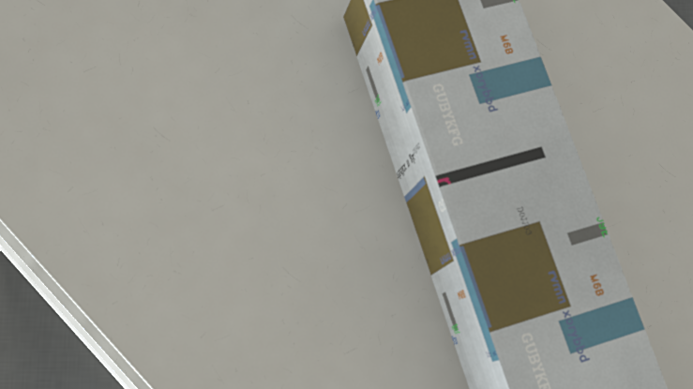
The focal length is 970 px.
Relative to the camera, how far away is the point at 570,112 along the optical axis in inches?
14.29

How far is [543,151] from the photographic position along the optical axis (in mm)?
314

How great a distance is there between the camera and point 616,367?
30.0cm

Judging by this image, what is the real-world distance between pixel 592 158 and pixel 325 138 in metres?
0.10

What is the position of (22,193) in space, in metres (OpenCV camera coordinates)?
(-0.107, 0.000, 0.318)

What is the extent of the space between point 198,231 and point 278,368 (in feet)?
0.17

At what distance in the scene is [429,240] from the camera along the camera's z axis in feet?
1.08

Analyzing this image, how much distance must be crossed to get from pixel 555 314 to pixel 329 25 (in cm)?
13.3

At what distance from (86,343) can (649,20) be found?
1.675 feet

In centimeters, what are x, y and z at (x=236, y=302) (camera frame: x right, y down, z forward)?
(-3.7, 3.6, 32.2)

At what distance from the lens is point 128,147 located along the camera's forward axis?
12.92 inches

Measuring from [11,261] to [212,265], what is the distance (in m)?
0.47

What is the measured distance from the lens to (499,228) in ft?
1.00

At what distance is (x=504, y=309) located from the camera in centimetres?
29.8

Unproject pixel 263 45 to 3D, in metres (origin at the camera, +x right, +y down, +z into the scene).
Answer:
(-0.030, -0.054, 0.347)

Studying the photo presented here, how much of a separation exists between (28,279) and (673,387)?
53.5 cm

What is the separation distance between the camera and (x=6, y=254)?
29.17 inches

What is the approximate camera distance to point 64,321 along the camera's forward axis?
2.436 feet
